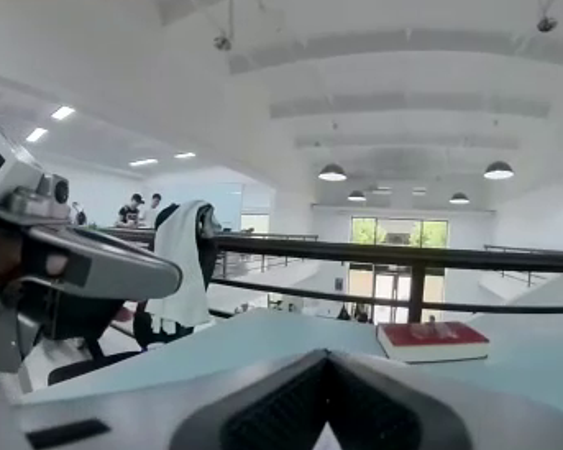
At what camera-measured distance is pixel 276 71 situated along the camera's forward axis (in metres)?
3.73

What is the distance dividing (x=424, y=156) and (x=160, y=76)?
5.37m

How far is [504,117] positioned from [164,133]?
224.73 inches

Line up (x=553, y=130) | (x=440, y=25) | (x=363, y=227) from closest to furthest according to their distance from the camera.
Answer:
(x=440, y=25) < (x=553, y=130) < (x=363, y=227)

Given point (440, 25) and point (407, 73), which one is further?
point (407, 73)

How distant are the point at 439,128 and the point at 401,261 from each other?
15.820 ft

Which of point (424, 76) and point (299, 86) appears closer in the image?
point (424, 76)

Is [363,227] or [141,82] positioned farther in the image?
[363,227]

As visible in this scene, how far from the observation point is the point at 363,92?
3.99 meters

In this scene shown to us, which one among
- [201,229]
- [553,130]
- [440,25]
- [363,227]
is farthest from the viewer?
[363,227]

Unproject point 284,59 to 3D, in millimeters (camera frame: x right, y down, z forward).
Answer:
(-35, -2434, 3332)

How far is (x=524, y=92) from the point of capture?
2.68m

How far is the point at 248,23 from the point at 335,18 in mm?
1104

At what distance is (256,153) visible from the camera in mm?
4830

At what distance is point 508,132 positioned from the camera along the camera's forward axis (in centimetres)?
358.0

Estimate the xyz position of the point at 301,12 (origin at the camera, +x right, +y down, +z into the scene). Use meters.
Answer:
(0.124, -2.647, 2.567)

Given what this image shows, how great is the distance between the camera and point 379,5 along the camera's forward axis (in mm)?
2242

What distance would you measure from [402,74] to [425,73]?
369 millimetres

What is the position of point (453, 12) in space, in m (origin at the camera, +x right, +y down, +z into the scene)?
(1.912, -2.632, 1.981)

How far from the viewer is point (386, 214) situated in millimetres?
5906

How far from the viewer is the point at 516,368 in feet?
1.20

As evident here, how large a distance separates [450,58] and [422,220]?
401.2cm

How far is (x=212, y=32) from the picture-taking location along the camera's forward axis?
2757mm
